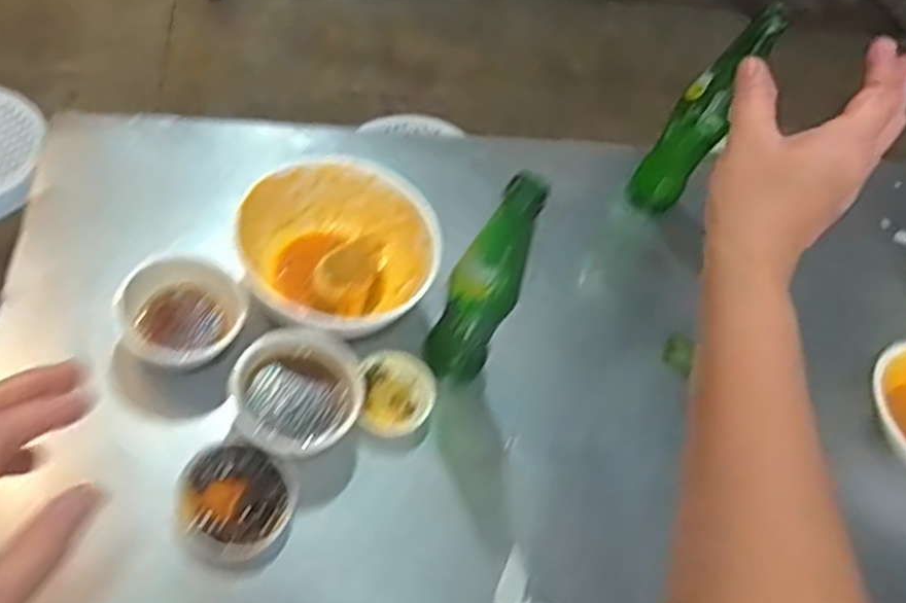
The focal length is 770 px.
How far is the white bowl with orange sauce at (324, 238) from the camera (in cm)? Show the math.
Edge pixels: (236, 248), (440, 248)
Actual span ≈ 18.5 cm
Span in the image = 440 - 236 = 204 px
Distance = focal length · actual span / span in the image = 770 · 18.5 / 204 = 69.8 cm
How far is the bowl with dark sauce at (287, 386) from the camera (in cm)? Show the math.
Edge pixels: (228, 393), (364, 393)
Actual span ≈ 11.0 cm
Span in the image = 364 - 228 = 136 px
Distance = focal length · actual span / span in the image = 770 · 11.0 / 136 = 62.3 cm
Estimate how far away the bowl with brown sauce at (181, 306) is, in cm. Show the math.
Edge pixels: (114, 313), (248, 313)
Actual span ≈ 11.4 cm
Span in the image = 248 - 114 = 134 px
Distance = focal length · actual span / span in the image = 770 · 11.4 / 134 = 65.5 cm
